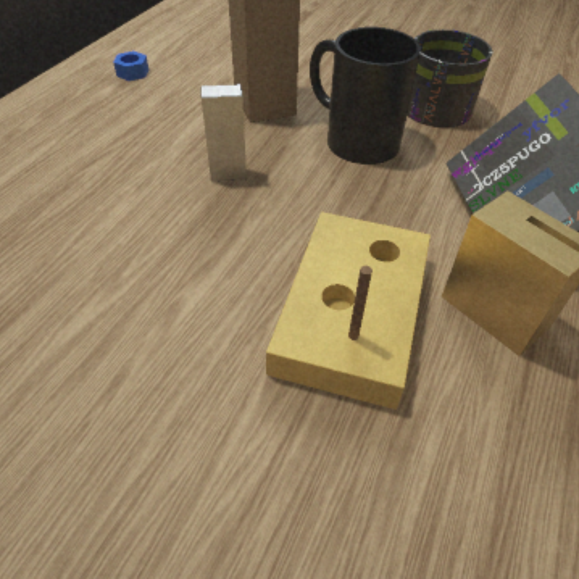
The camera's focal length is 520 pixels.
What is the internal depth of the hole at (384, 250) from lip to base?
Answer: around 1.9 cm
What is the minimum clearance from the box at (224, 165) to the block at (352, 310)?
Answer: around 9.4 cm
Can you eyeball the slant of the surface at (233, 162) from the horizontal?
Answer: around 90°
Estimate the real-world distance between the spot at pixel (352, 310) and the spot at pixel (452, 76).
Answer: around 28.1 cm
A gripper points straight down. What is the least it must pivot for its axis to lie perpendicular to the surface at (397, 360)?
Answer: around 0°
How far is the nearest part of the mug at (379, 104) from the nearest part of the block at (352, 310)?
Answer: around 10.5 cm
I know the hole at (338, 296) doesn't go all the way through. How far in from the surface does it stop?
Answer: around 1.5 cm
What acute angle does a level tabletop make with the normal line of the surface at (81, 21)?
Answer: around 0°
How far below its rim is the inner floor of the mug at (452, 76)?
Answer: around 5.8 cm
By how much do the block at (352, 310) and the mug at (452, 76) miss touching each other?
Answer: around 19.0 cm
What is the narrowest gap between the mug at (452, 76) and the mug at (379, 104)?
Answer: around 3.2 cm
